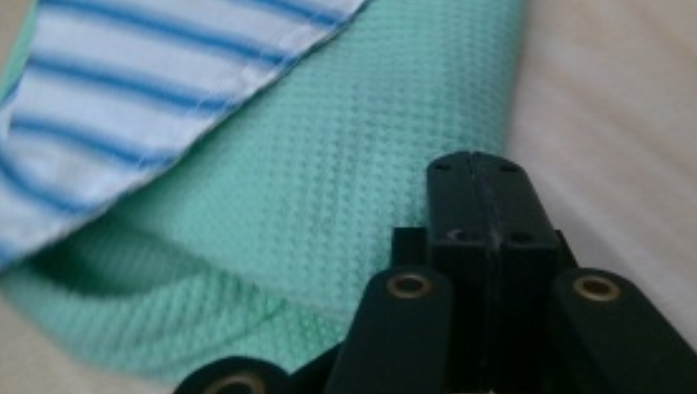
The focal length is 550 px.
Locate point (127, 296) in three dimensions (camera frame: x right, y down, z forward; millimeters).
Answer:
(-39, 18, 105)

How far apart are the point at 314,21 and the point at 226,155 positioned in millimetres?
38

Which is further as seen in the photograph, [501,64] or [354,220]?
[501,64]

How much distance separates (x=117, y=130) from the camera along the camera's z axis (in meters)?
0.117

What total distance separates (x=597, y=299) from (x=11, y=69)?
16.4 centimetres

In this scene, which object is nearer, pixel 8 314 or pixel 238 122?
pixel 238 122

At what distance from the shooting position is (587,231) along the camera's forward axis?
11.4 cm

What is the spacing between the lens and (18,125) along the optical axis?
0.396 ft

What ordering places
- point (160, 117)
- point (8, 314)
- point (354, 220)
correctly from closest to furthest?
point (354, 220) → point (160, 117) → point (8, 314)

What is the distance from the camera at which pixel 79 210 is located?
104 mm

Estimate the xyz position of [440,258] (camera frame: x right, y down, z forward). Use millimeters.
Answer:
(12, 8, 73)

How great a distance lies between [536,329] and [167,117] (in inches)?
3.28

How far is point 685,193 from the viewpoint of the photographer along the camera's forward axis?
111 millimetres

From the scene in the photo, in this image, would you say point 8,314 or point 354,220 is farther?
point 8,314

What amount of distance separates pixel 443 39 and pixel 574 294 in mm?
70

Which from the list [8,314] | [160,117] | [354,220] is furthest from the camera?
[8,314]

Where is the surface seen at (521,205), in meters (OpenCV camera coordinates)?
(0.026, 0.001, 0.079)

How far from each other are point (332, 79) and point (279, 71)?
1.3 cm

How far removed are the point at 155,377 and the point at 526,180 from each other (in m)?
0.072

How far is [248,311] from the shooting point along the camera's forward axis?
3.96 inches

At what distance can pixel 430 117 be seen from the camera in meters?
0.104

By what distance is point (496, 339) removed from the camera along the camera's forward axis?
7.4cm

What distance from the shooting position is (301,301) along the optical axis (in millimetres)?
95
